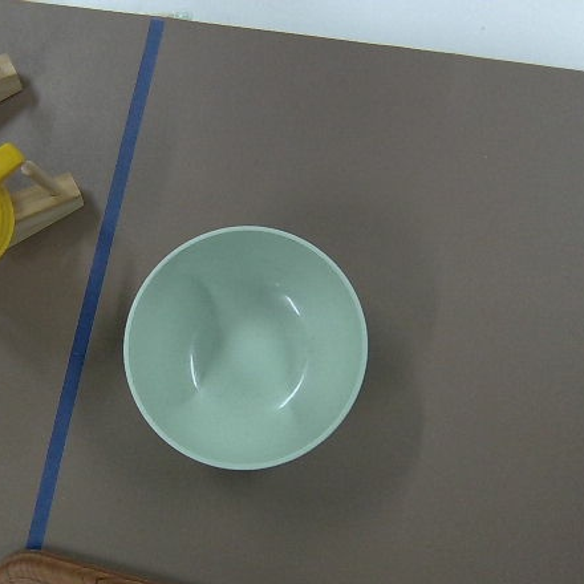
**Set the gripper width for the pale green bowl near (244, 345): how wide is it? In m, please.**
0.133 meters

